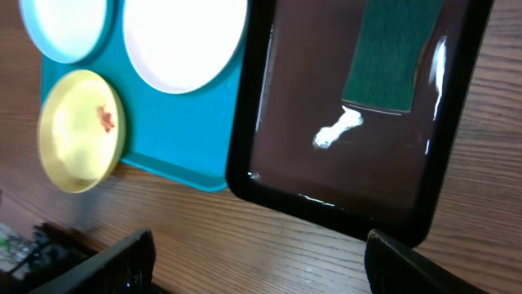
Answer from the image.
After a pan to centre the tray located at [178, 123] that goes twice as far as needed, on which side of centre does the tray located at [178, 123] end up, right or left?
right
If a curtain were drawn across the photo starting from the right edge, would the tray located at [178, 123] be hidden before the centre is?
no
